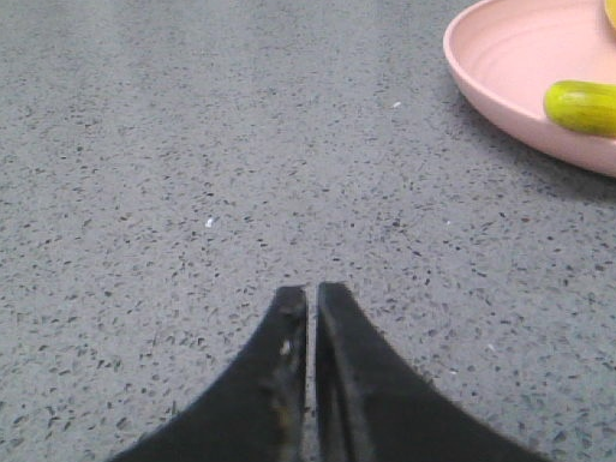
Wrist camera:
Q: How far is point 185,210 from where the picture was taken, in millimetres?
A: 228 mm
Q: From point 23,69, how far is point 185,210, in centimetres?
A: 19.6 cm
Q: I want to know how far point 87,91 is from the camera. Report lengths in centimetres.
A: 32.0 cm
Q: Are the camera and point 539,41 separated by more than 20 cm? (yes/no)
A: yes
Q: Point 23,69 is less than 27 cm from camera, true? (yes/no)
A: no
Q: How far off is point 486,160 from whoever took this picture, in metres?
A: 0.246 m
